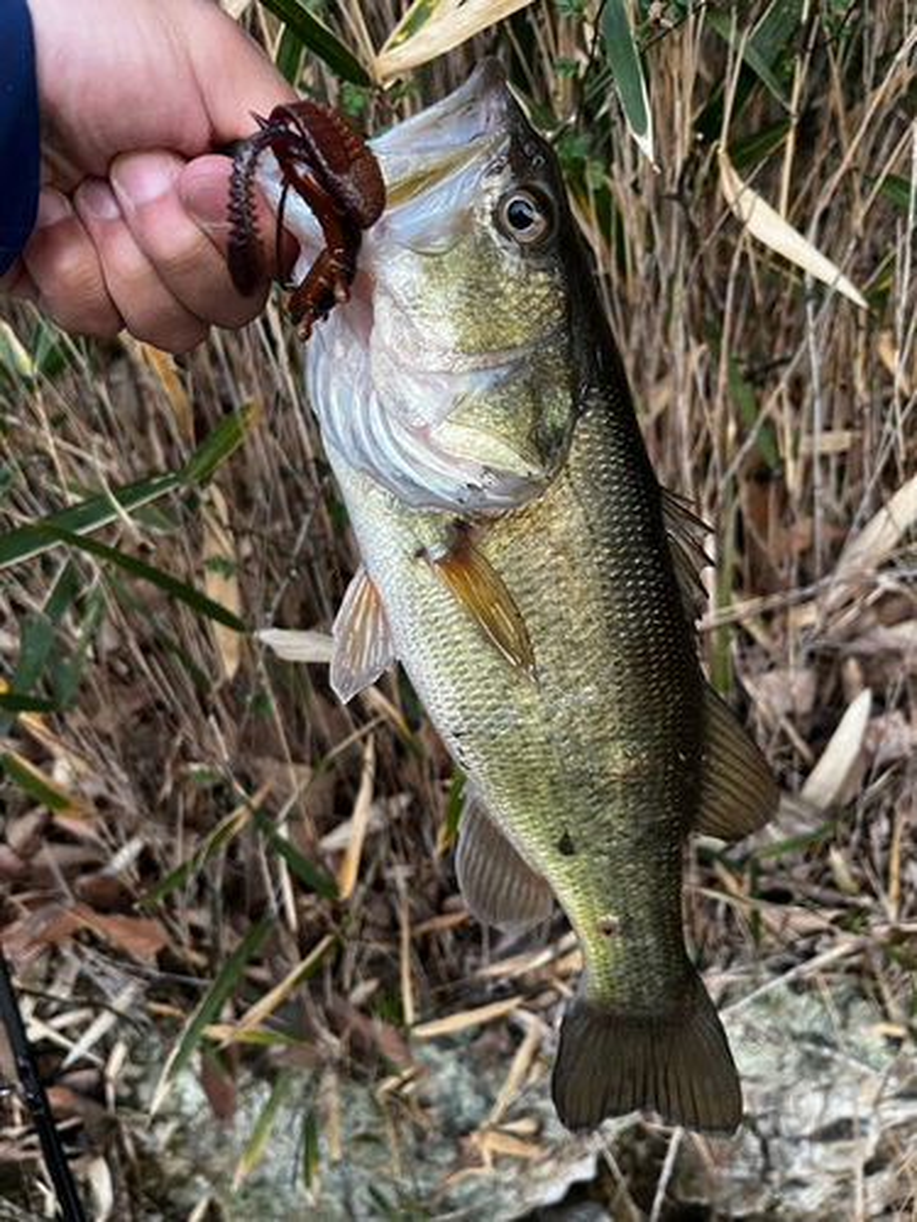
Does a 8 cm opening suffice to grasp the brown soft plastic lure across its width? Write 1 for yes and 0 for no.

1

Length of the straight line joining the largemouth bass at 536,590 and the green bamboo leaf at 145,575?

My estimate is 16.9 cm.

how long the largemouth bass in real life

Approximately 31.0 cm.

